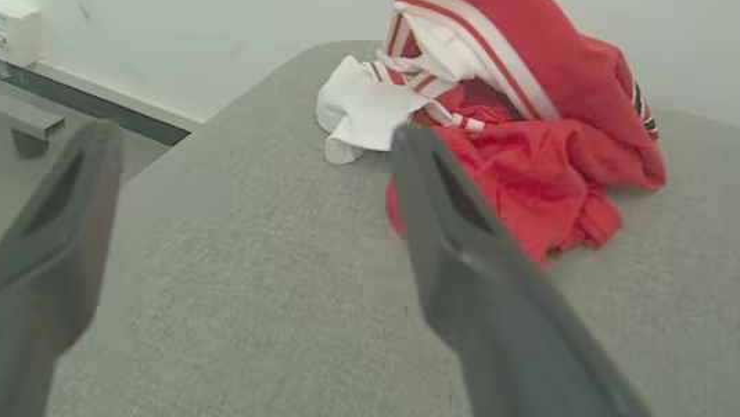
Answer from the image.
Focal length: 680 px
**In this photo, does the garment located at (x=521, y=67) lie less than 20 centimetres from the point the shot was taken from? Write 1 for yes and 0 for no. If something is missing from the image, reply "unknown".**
0

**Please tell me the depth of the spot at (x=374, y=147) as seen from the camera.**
Looks like 39.9 centimetres.

